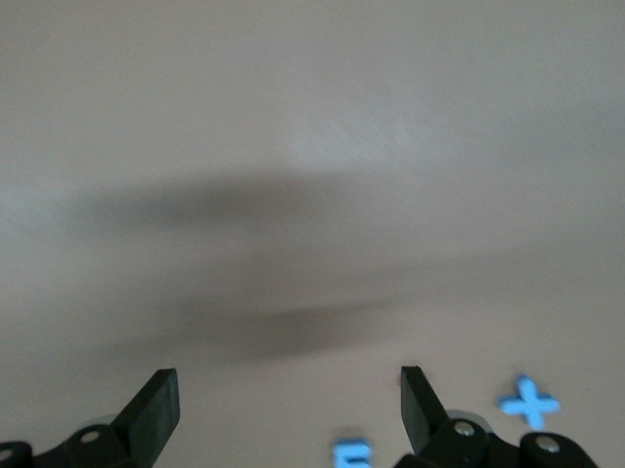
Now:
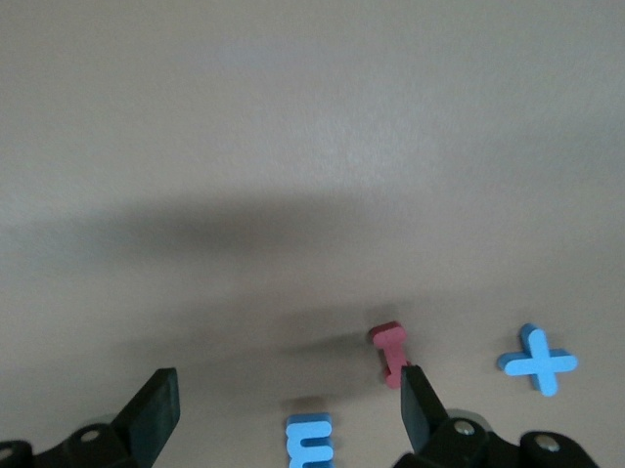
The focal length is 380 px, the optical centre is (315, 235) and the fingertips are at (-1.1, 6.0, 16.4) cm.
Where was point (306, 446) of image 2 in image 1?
[350, 463]
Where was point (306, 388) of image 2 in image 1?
[343, 412]
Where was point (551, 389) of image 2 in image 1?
[539, 425]
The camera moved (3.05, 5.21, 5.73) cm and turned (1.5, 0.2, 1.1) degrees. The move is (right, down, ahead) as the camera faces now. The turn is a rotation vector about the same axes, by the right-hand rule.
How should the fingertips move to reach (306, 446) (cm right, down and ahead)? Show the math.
Same point in image 1: (350, 463)
Lens distortion: small
With the camera's turn undone = (350, 463) rotated by (-1.5, -0.2, -1.1) degrees = (354, 476)
Shift in x = 354 - 306 = 48 px
Pixels from centre = 354 - 315 = 39 px
Depth = (focal length · move right - pixels from centre · move ahead) / shift = (380 · 3.05 - 39 · 5.73) / 48 = (1159 - 223.47) / 48 = 935.53 / 48 = 19.5 cm
Right of the camera ≈ -0.4 cm
Down from the camera ≈ 11.0 cm
From the fingertips = (right, down, depth) - fingertips = (-0.4, 11.0, 19.5) - (-1.1, 6.0, 16.4) = (0.7, 5.0, 3.1) cm
Between the fingers? no
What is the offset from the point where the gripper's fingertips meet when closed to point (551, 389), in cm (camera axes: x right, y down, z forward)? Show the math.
Same point in image 1: (539, 425)
Lens distortion: small
With the camera's turn undone = (539, 425) rotated by (-1.5, -0.2, -1.1) degrees = (544, 433)
Shift in y = 433 - 389 = 44 px
Pixels from centre = 433 - 235 = 198 px
Depth = (focal length · move down - pixels from centre · move ahead) / shift = (380 · 5.21 - 198 · 5.73) / 44 = (1979.8 - 1134.54) / 44 = 845.26 / 44 = 19.2 cm
Right of the camera ≈ 12.0 cm
Down from the camera ≈ 8.0 cm
From the fingertips = (right, down, depth) - fingertips = (12.0, 8.0, 19.2) - (-1.1, 6.0, 16.4) = (13.1, 2.0, 2.8) cm
Between the fingers? no
